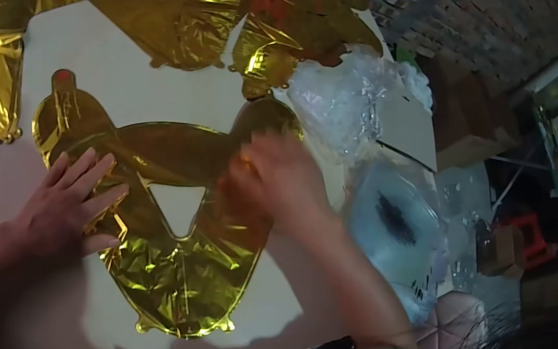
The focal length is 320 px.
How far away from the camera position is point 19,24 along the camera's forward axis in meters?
0.343

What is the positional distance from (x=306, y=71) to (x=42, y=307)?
1.739 ft

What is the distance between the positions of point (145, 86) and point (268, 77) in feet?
0.694

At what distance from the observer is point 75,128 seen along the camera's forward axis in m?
0.354

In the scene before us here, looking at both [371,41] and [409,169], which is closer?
[409,169]

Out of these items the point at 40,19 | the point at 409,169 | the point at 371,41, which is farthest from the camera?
the point at 371,41

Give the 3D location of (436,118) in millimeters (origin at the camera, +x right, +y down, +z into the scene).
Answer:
(789, -253, 1422)

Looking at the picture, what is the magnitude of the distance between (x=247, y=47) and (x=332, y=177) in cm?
26.8

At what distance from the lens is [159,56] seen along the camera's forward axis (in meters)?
0.449

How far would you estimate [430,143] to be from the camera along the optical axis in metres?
0.678

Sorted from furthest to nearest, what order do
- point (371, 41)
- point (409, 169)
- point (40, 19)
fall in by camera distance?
point (371, 41)
point (409, 169)
point (40, 19)

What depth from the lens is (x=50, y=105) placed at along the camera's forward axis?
0.345 m

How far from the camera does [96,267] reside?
1.038 feet

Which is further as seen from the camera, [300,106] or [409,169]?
[409,169]

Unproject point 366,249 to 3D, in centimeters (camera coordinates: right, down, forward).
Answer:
(14.2, 11.8, 48.8)

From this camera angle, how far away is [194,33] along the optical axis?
495 mm

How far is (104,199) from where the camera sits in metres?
0.328

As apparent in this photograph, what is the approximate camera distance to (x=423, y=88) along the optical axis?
50.71 inches

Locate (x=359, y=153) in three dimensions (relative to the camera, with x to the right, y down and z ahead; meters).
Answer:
(0.147, -0.036, 0.566)

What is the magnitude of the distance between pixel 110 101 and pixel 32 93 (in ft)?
0.393

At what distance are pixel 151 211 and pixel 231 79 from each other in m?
0.251

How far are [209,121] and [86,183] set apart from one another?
0.651ft
